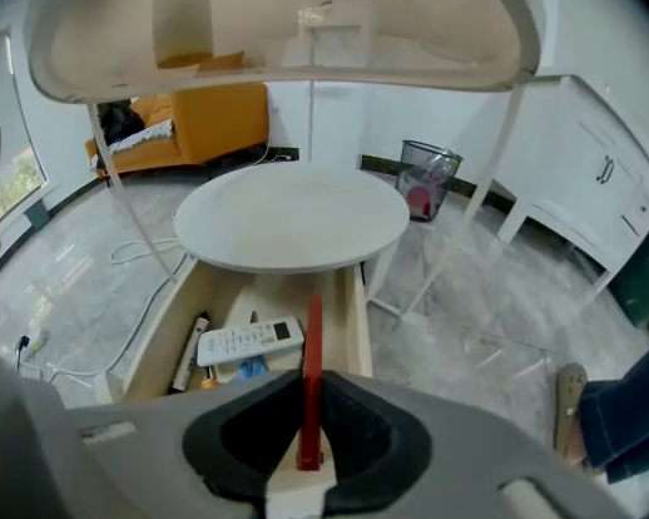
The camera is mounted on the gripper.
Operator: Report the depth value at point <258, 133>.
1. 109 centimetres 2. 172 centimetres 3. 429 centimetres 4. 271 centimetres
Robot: 1. 109 centimetres
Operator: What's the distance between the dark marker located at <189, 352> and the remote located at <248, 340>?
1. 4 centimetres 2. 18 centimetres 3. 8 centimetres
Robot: 3. 8 centimetres
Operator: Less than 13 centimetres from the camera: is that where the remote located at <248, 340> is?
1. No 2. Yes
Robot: 1. No
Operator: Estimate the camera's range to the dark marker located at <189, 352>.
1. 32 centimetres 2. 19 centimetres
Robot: 2. 19 centimetres
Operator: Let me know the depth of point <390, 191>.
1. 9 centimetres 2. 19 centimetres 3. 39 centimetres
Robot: 3. 39 centimetres
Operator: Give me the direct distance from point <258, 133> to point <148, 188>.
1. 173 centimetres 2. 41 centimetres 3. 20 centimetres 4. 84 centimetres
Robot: 4. 84 centimetres
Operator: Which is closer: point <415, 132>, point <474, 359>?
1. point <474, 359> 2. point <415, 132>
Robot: 1. point <474, 359>
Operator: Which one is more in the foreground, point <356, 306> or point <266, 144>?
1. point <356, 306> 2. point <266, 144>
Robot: 1. point <356, 306>
